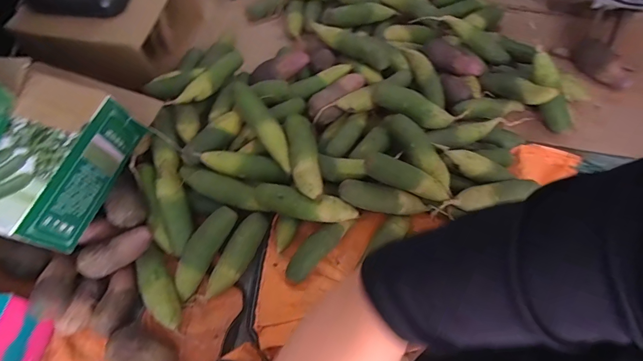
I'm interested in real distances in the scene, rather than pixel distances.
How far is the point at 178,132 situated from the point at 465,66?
74.9 cm

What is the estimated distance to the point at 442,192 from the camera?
2.502 ft

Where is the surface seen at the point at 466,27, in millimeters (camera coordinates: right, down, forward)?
(414, -435, 1012)

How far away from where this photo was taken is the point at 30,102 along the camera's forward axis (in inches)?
24.83

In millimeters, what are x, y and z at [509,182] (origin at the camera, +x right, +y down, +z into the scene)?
(403, 4, 762)

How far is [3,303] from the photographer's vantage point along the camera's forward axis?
0.609 meters

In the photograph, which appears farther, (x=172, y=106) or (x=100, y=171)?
(x=172, y=106)

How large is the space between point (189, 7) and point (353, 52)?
564 mm

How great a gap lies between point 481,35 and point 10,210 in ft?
3.805

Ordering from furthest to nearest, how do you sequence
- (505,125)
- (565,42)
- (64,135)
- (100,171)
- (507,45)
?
(565,42), (507,45), (505,125), (100,171), (64,135)

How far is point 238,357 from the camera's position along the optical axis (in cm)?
67.2

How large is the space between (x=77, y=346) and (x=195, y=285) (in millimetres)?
236

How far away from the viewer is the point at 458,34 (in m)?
1.041

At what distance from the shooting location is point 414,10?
1108 mm

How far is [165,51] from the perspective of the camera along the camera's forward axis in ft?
3.515

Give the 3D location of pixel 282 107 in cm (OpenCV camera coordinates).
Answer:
(-9.3, -17.3, 84.4)

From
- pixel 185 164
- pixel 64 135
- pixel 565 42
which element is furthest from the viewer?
pixel 565 42

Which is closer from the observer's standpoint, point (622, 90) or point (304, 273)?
point (304, 273)

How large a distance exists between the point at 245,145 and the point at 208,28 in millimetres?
528

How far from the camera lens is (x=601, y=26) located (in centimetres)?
108.9

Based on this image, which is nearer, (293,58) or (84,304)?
(84,304)

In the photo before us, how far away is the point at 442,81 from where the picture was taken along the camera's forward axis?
0.941 meters

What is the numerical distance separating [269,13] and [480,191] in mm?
878
